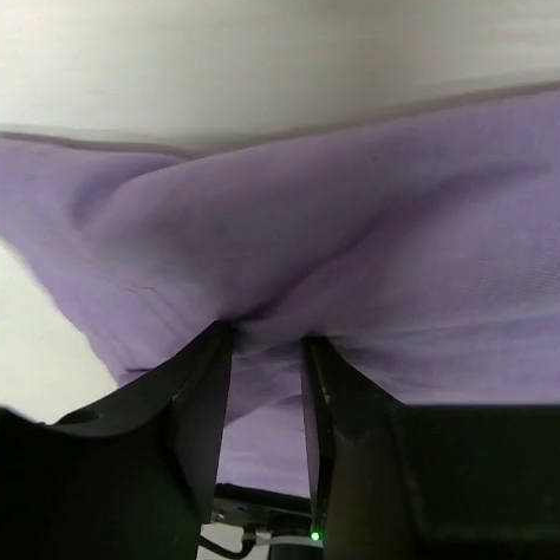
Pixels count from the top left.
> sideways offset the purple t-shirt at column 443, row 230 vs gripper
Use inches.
Right 1.6 inches.
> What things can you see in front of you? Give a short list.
Purple cloth, pale surface, black gripper fingers, black device with a green light, cable
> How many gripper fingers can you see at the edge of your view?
You can see two gripper fingers.
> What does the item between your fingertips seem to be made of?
Soft fabric
